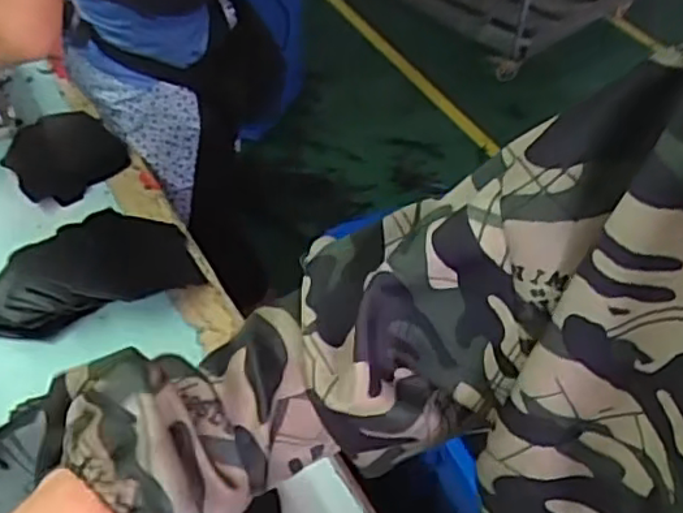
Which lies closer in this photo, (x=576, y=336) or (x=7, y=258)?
(x=576, y=336)

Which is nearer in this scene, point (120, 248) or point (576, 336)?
point (576, 336)

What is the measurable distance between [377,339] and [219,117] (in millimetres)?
735

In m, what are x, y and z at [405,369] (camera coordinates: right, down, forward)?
(0.034, 0.060, 0.394)

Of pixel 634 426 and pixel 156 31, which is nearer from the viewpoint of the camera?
pixel 634 426

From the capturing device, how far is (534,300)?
0.315 meters

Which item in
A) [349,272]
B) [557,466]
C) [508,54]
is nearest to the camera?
[557,466]

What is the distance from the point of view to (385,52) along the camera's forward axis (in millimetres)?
2578

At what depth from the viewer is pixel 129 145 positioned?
0.962 meters

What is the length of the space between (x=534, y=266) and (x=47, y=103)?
0.945m

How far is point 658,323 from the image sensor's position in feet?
0.969

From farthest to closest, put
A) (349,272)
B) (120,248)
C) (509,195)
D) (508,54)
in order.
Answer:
(508,54)
(120,248)
(349,272)
(509,195)

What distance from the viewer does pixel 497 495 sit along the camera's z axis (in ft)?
1.217

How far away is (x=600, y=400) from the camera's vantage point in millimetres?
325

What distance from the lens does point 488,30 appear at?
2593mm

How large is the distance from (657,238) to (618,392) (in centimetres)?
7.8

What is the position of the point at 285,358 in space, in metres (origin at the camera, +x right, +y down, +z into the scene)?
(-0.028, 0.052, 0.375)

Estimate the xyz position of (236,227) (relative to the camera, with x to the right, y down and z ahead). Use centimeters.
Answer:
(-23.6, -6.6, 167.1)

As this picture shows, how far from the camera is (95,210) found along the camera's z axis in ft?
2.814

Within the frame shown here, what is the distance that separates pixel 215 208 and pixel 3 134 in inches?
26.83

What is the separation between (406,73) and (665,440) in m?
2.321

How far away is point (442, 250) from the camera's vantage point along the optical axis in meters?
0.322

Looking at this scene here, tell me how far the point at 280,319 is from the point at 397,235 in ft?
0.259
